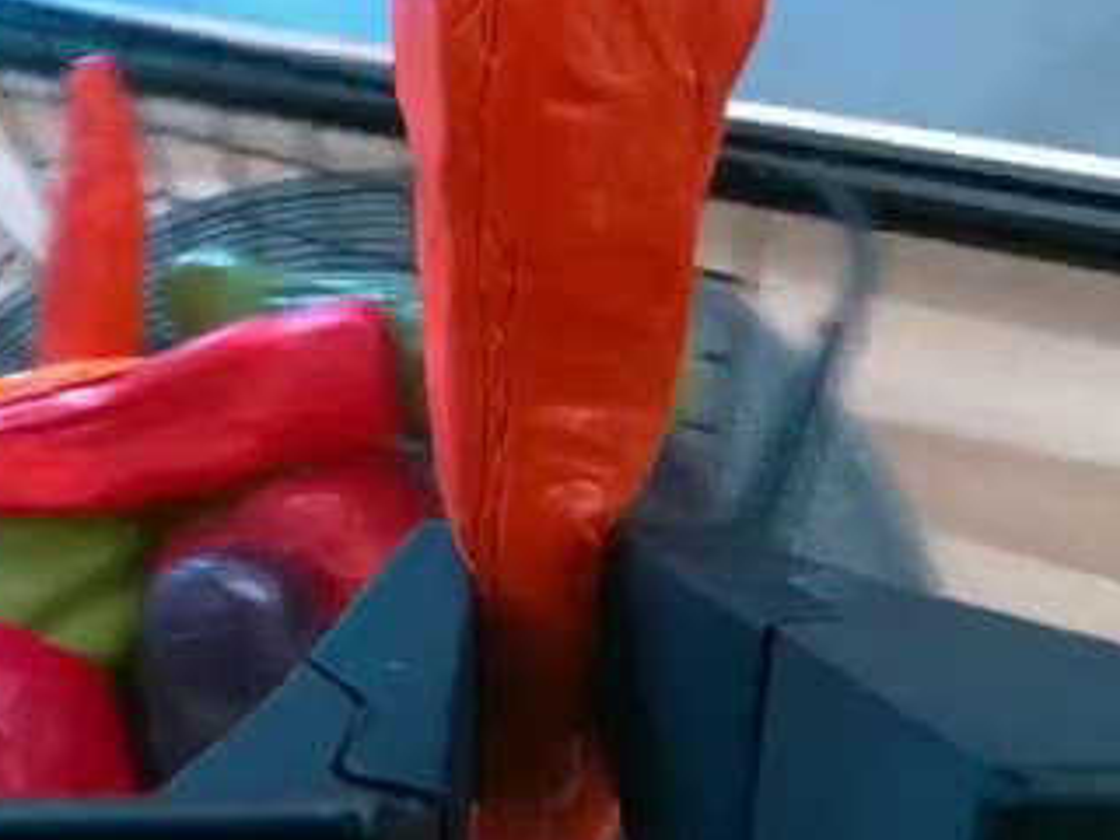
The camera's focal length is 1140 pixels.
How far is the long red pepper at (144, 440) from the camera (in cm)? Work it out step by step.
Real size ≈ 3.1 cm
Edges: (126, 375), (163, 507)
Size in pixels = sqrt((163 - 126)^2 + (507 - 375)^2) = 137 px
Distance = focal length * real size / size in pixels = 1140 * 3.1 / 137 = 25.8 cm
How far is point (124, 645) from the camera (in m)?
0.244
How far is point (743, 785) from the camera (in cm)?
6.2
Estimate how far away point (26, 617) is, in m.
0.249
